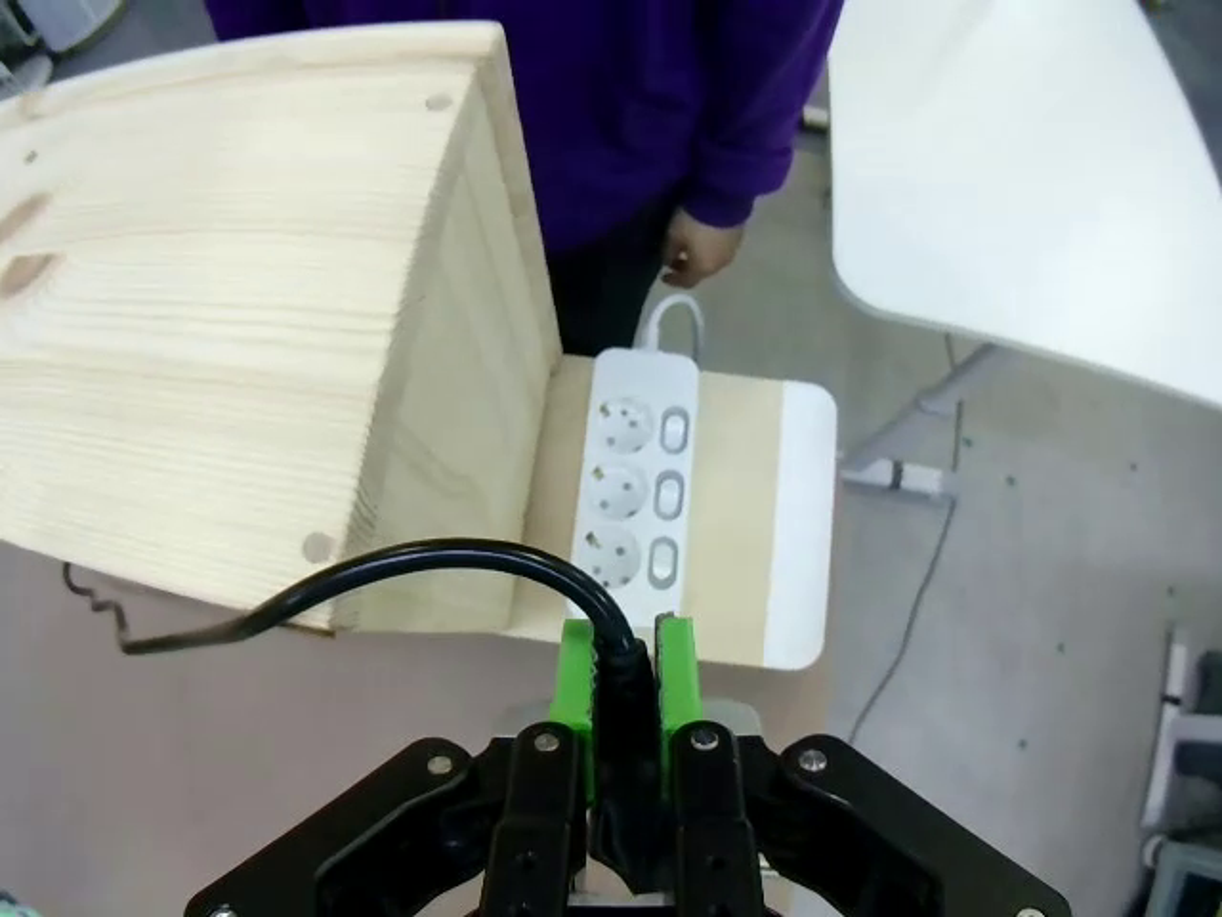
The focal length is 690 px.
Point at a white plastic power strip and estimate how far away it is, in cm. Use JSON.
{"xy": [631, 533], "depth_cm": 41.6}
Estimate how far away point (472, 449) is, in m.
0.28
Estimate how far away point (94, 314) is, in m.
0.18
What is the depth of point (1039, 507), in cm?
143.1
